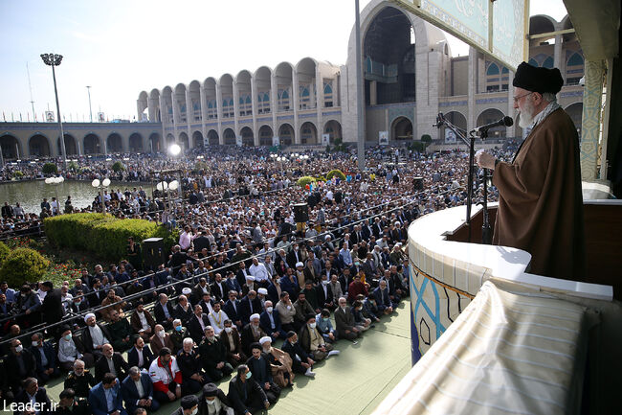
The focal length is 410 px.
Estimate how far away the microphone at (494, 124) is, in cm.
260.3
